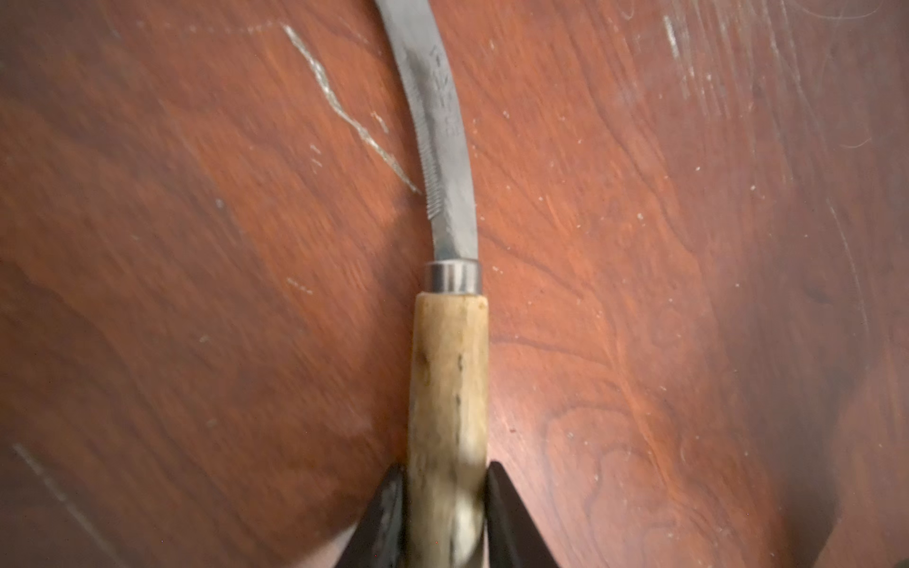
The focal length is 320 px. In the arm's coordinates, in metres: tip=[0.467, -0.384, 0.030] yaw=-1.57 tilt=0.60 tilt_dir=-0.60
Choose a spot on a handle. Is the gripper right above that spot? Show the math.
Handle: at (450, 365)
Spot straight below the gripper: (447, 473)
Offset right in the image ≈ -0.005 m
Offset up in the image ≈ 0.033 m
Image right, in the arm's axes = (cos(yaw), sin(yaw)) = (cos(-1.57), sin(-1.57)) = (0.001, -1.000)
Image up, in the arm's axes = (-sin(yaw), cos(yaw)) = (1.000, 0.001)
Move = offset right × image right + offset up × image up = -0.005 × (0.001, -1.000) + 0.033 × (1.000, 0.001) = (0.033, 0.005) m
New position = tip + move = (0.467, -0.384) + (0.033, 0.005) = (0.500, -0.379) m
Length of the move = √(0.033² + 0.005²) = 0.033 m
Lined up (within 0.02 m)? 0.033 ≥ 0.02, so no
